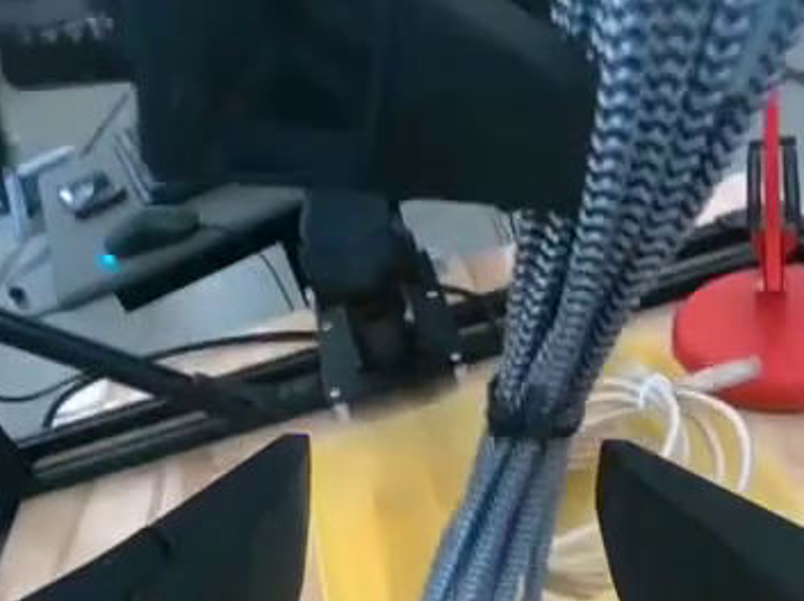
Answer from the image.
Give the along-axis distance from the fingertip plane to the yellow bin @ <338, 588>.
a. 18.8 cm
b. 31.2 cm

b. 31.2 cm

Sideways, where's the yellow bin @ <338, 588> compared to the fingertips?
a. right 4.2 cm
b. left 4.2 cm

b. left 4.2 cm

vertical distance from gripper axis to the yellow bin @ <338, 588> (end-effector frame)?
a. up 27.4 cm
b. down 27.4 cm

b. down 27.4 cm

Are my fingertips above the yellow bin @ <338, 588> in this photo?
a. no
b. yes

b. yes

